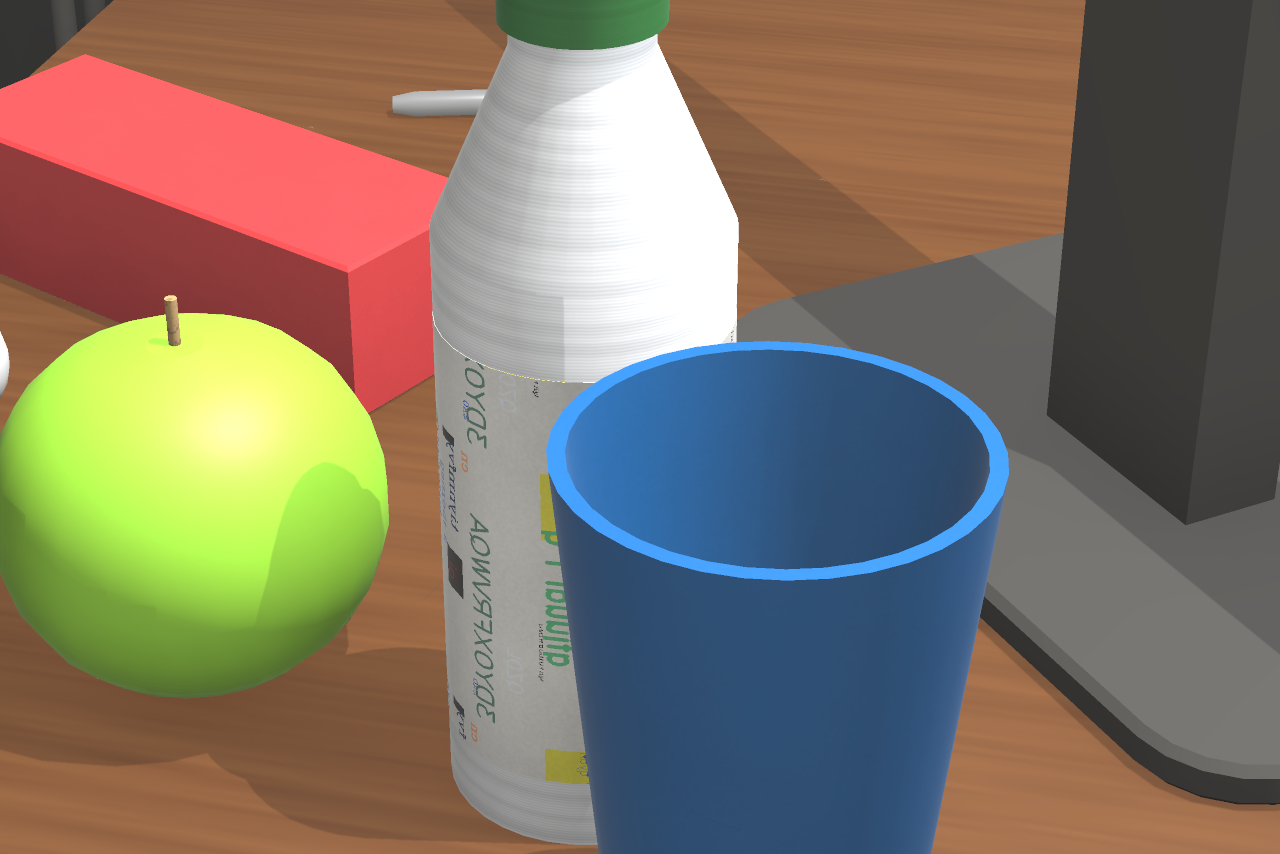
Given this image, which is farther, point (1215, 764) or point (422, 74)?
point (422, 74)

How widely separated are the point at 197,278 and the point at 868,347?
0.170 metres

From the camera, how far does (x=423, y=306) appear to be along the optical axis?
0.660 m

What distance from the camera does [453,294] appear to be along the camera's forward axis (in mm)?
466

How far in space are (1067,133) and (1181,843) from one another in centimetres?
33.6

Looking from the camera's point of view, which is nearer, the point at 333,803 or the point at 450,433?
the point at 450,433

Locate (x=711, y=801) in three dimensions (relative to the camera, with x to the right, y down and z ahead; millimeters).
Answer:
(11, 59, 420)

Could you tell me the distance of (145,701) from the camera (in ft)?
1.816

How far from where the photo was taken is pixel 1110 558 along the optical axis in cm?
58.4

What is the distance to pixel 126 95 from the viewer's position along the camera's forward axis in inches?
28.33

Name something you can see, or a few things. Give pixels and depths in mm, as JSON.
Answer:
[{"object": "block", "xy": [217, 219], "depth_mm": 654}]

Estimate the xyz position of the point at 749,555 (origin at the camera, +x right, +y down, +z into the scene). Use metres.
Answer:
(0.019, 0.023, 0.469)

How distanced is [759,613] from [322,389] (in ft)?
0.543

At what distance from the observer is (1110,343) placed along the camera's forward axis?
1.988 feet

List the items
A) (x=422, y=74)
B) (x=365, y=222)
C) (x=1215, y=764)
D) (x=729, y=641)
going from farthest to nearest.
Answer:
(x=422, y=74), (x=365, y=222), (x=1215, y=764), (x=729, y=641)

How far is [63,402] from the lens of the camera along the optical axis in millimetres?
522

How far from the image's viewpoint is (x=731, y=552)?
468 mm

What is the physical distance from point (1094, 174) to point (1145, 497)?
0.075 meters
